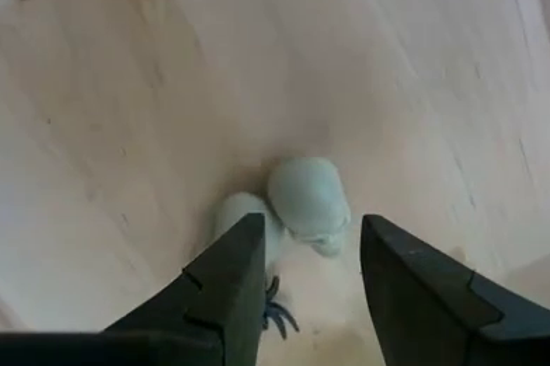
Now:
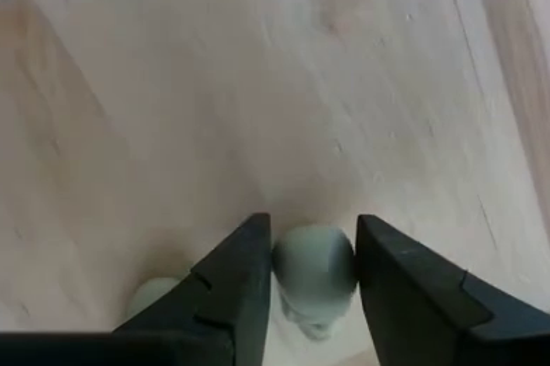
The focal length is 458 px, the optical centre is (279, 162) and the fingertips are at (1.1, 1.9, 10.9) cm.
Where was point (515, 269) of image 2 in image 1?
[547, 200]
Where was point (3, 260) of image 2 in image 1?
[110, 175]
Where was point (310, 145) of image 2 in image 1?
[373, 80]
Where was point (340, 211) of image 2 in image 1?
[396, 140]
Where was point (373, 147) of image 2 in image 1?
[427, 85]
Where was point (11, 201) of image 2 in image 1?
[120, 123]
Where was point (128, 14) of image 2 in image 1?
out of view
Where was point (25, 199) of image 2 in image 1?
[132, 122]
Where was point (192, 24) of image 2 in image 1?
out of view
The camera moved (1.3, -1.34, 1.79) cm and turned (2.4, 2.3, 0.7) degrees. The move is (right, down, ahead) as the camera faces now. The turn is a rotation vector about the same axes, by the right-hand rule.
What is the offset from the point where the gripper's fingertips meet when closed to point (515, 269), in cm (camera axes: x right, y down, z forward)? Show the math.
Match in image 1: (547, 200)
Lens distortion: small
Corrected for the turn = (547, 200) rotated by (-2.4, -2.3, -0.7) degrees = (524, 215)
Disparity in y = 215 - 269 = -54 px
Pixels from centre = 215 - 162 = 53 px
Depth = (focal length * move down - pixels from centre * move ahead) / disparity = (458 * (-1.34) - 53 * 1.79) / (-54) = (-613.72 - 94.87) / (-54) = -708.59 / (-54) = 13.1 cm
Right of the camera = (x - centre x) * depth / focal length = (515 - 279) * 13.1 / 458 = 6.8 cm
Down from the camera = (y - centre y) * depth / focal length = (269 - 162) * 13.1 / 458 = 3.1 cm
From the fingertips = (right, down, depth) - fingertips = (6.8, 3.1, 13.1) - (1.1, 1.9, 10.9) = (5.7, 1.2, 2.2) cm
If I closed now, would that point be between the fingertips? no
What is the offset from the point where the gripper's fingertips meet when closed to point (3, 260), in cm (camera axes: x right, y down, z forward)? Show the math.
Match in image 1: (110, 175)
Lens distortion: small
Corrected for the turn = (110, 175) rotated by (-2.4, -2.3, -0.7) degrees = (89, 197)
Disparity in x = 89 - 3 = 86 px
Pixels from centre = 89 - 279 = -190 px
Depth = (focal length * move right - pixels from centre * move ahead) / disparity = (458 * 1.3 - (-190) * 1.79) / 86 = (595.4 - (-340.1)) / 86 = 935.5 / 86 = 10.9 cm
Right of the camera = (x - centre x) * depth / focal length = (3 - 279) * 10.9 / 458 = -6.6 cm
Down from the camera = (y - centre y) * depth / focal length = (260 - 162) * 10.9 / 458 = 2.3 cm
From the fingertips = (right, down, depth) - fingertips = (-6.6, 2.3, 10.9) - (1.1, 1.9, 10.9) = (-7.7, 0.4, 0.0) cm
If I closed now, would that point be between the fingertips? no
